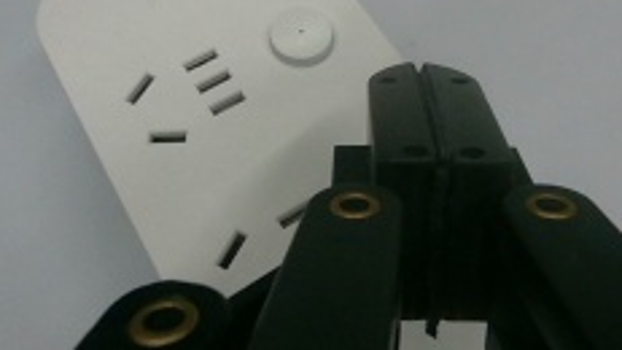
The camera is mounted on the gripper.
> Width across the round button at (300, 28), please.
14 millimetres
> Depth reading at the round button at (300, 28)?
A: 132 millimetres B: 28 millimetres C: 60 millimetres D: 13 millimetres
A
